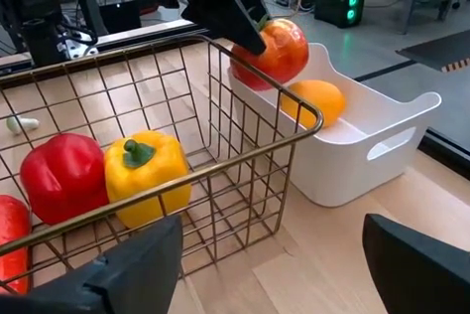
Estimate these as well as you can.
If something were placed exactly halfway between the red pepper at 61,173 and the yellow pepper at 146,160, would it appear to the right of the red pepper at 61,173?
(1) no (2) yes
2

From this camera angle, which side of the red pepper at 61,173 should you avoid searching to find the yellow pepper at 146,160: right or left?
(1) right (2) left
2

